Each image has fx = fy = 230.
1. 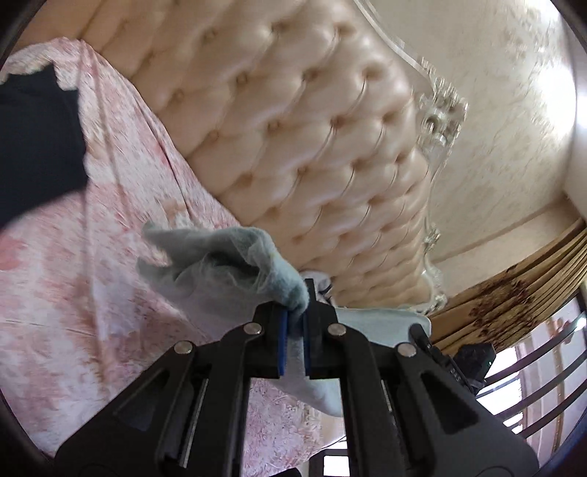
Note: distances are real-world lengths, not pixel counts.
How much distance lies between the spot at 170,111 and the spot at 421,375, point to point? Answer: approx. 59.8 cm
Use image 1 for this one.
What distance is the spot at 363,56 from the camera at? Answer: approx. 43.3 cm
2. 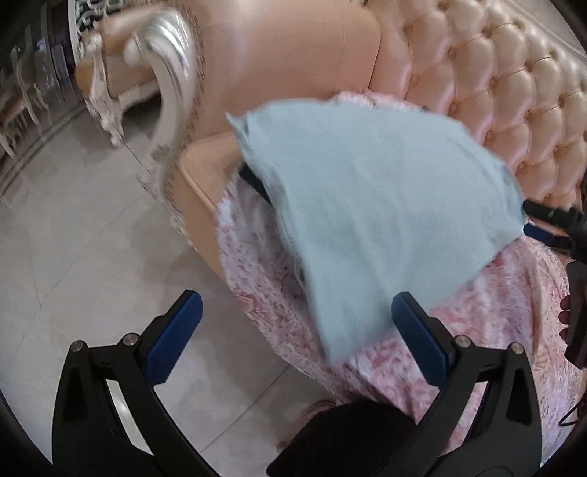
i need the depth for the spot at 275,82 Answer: approx. 28.5 cm
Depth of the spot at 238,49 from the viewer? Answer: approx. 21.4 cm
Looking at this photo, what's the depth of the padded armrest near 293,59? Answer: approx. 27.8 cm
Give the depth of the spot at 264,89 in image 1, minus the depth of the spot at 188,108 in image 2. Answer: 18.0 cm
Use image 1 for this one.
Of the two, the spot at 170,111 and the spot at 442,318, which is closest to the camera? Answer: the spot at 170,111
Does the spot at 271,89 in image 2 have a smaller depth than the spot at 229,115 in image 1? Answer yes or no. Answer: yes
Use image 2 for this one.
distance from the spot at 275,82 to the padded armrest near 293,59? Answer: approx. 5.4 cm
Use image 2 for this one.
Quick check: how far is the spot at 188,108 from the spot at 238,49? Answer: approx. 10.3 cm
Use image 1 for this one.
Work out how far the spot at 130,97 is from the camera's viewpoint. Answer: approx. 33.8 cm
